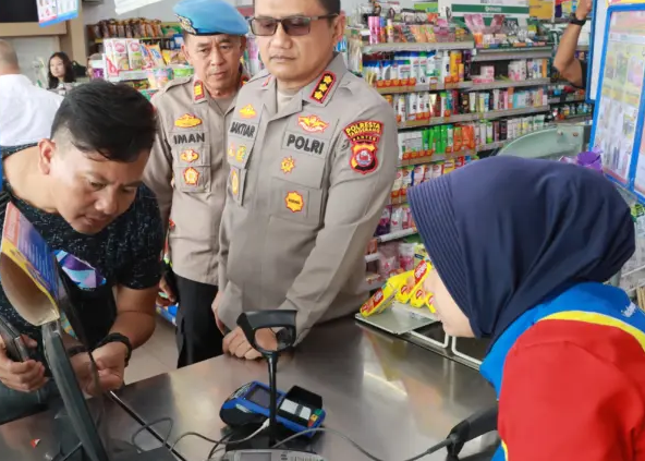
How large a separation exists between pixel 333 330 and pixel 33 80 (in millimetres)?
8338

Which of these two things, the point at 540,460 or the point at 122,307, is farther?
the point at 122,307

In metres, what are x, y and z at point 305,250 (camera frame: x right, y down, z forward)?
(-0.05, 0.06, 2.03)

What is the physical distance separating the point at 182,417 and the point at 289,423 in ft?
0.84

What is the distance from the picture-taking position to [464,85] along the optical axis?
16.2 feet

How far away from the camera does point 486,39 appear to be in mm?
5087

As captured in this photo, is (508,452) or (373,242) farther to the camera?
(373,242)

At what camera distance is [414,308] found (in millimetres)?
1874

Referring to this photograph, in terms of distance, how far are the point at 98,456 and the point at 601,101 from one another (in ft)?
6.40

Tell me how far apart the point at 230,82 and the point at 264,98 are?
584mm

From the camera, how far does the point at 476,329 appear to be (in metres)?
0.95

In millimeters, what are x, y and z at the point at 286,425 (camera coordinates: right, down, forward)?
(-75, 398, 1366)

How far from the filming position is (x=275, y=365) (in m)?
1.30

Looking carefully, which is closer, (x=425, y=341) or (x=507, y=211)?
(x=507, y=211)

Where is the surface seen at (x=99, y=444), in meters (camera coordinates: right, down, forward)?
(-0.37, 0.36, 1.11)

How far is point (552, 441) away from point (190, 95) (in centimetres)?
224

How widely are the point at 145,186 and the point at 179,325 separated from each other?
105 centimetres

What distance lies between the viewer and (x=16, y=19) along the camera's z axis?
8.46 m

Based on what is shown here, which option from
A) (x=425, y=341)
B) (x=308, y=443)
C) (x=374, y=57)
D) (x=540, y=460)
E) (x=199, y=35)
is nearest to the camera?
(x=540, y=460)

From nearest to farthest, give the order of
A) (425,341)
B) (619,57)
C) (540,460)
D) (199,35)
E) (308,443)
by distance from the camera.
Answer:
(540,460)
(308,443)
(425,341)
(619,57)
(199,35)

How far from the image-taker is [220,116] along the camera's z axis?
265 centimetres

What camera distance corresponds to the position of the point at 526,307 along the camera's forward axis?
0.88 m

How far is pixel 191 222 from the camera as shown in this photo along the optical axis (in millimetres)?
2653
